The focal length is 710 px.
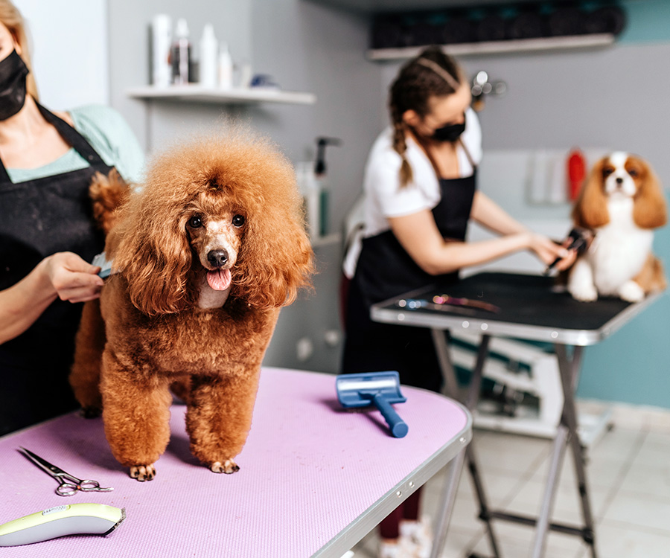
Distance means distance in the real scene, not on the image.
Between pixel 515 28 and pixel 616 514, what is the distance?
6.83 ft

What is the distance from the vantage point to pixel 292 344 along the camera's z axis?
9.73 feet

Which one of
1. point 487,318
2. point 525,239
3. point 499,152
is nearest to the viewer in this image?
point 487,318

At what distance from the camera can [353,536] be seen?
2.83 ft

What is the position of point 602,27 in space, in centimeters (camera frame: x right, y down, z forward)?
(115, -108, 303)

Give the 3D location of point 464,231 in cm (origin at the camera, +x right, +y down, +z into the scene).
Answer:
(39, -14, 213)

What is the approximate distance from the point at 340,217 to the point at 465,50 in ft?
3.20

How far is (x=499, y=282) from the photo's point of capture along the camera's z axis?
2281mm

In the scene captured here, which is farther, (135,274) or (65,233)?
(65,233)

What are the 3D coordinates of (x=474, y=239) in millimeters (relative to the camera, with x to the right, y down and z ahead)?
(673, -189, 3402)

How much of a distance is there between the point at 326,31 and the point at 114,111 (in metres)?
2.00

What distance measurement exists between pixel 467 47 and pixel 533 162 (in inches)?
24.4

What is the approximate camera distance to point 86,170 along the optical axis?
1.24 meters

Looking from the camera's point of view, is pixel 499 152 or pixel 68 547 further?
pixel 499 152

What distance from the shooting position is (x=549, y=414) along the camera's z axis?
10.2ft

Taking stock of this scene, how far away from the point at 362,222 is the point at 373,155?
95cm

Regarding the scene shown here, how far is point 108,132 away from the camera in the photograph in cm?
130

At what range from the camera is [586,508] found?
1987 millimetres

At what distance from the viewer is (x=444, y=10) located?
133 inches

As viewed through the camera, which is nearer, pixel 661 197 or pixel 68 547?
pixel 68 547

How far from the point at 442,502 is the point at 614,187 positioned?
1.03 metres

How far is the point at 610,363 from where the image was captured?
331 centimetres

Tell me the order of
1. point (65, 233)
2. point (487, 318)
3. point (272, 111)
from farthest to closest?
point (272, 111), point (487, 318), point (65, 233)
